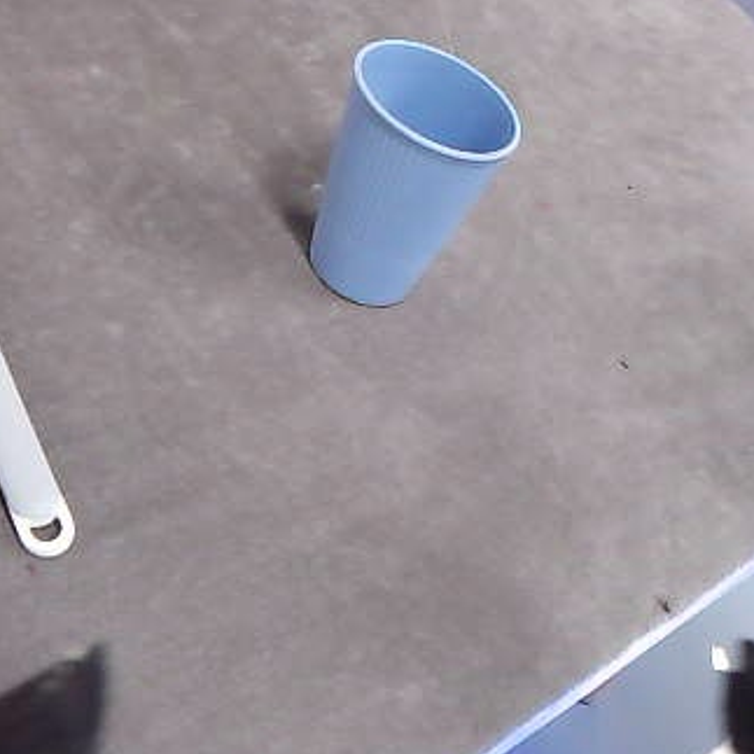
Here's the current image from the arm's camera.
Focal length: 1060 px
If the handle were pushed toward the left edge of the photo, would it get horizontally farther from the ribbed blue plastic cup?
Yes.
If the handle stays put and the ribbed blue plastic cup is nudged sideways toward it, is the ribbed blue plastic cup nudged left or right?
Left.
